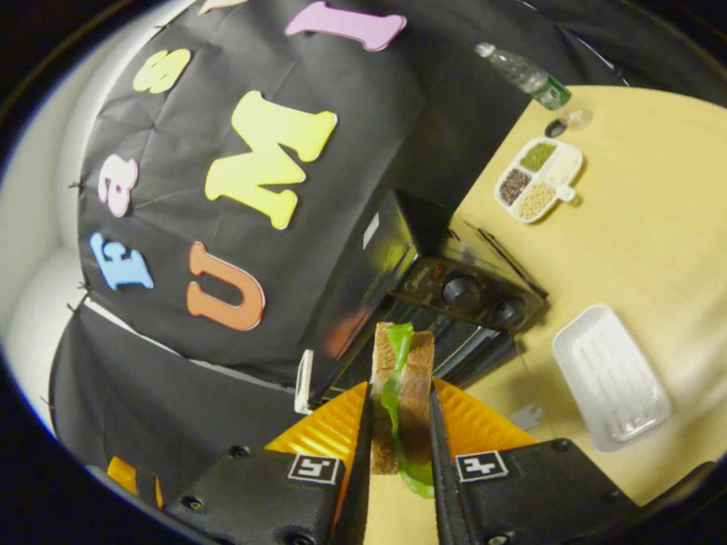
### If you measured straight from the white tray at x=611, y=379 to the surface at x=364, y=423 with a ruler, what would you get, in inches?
10.1 inches

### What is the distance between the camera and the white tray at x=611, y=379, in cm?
16.6 centimetres

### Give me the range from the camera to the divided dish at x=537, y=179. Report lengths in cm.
34.2 centimetres

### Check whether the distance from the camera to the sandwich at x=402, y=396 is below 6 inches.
Yes

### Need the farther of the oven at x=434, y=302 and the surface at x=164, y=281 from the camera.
The surface at x=164, y=281

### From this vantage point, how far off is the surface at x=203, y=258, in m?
0.766 metres

